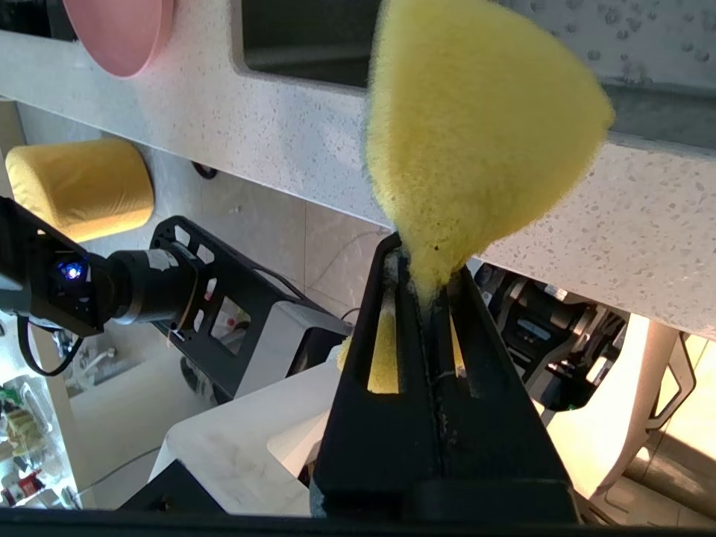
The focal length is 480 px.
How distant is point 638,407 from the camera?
92.9 centimetres

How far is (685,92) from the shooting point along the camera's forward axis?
1.329 ft

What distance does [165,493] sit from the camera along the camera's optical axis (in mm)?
271

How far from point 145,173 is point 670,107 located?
7.481 feet

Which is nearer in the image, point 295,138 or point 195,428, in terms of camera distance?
point 195,428

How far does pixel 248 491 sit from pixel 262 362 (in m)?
0.27

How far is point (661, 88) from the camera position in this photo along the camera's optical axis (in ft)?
1.36

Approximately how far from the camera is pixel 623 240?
0.929 ft

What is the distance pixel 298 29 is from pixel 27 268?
34.8 centimetres

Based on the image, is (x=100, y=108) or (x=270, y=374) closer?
(x=270, y=374)

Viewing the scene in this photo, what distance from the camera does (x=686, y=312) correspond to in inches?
10.74

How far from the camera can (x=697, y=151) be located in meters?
0.25

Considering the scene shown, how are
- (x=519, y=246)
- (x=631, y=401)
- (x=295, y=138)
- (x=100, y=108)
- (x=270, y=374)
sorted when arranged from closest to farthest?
(x=519, y=246)
(x=295, y=138)
(x=270, y=374)
(x=100, y=108)
(x=631, y=401)

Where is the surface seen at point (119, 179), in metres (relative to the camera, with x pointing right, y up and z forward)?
(-1.060, 0.396, 2.159)

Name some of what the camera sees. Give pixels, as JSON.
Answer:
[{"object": "sponge", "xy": [473, 127]}]

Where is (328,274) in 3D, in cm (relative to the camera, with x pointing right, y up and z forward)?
(-10.6, -2.4, 173.2)

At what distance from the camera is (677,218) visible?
0.855 ft

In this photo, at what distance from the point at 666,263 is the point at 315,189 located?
27.6 centimetres
